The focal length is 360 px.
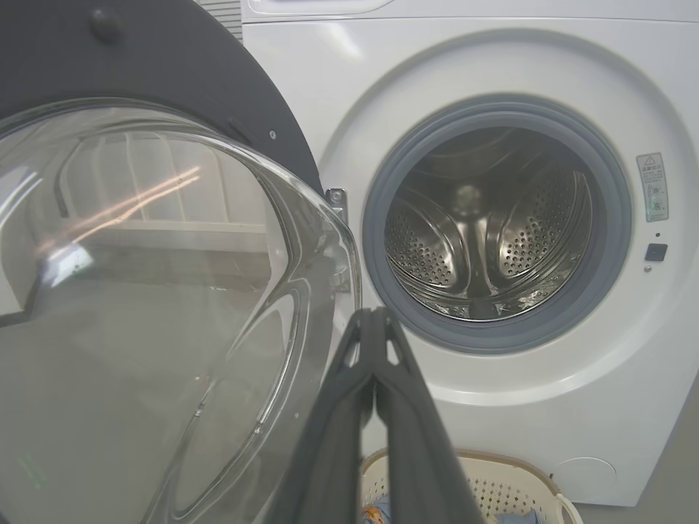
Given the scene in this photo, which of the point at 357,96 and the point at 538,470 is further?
the point at 538,470

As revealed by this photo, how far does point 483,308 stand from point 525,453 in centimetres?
24.0

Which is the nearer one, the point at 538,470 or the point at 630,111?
the point at 630,111

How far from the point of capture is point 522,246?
1.511 feet

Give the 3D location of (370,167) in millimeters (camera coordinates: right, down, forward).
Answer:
(25, -113, 428)

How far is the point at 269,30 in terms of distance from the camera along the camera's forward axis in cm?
38.3

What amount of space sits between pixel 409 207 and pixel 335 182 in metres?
0.10

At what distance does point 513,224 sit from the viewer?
1.494 ft

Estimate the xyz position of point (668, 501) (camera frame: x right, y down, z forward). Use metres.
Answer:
(0.543, 0.414, 0.551)

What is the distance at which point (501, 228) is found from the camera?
46.1cm

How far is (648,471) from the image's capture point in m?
0.49

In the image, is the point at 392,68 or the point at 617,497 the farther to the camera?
the point at 617,497

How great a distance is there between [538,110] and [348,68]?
21.0 centimetres

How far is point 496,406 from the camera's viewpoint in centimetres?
50.2

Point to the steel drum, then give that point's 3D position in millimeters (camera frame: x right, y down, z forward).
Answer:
(493, 239), at (193, -29, 470)

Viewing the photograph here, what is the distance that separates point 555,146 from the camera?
0.39 m

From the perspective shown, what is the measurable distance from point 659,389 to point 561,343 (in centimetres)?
14.3

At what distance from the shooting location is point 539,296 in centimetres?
46.9
